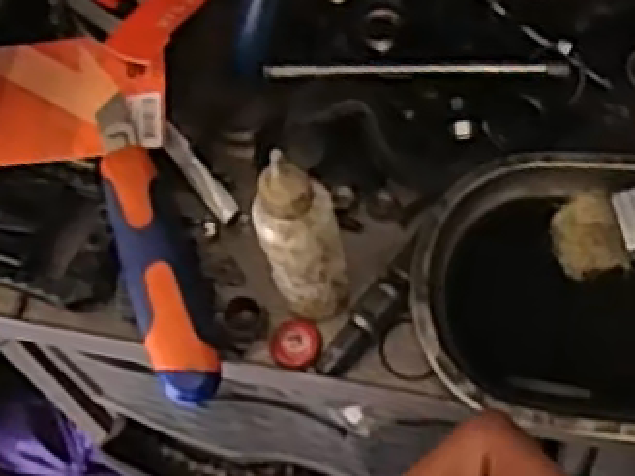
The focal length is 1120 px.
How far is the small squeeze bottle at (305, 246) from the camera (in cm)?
56.7
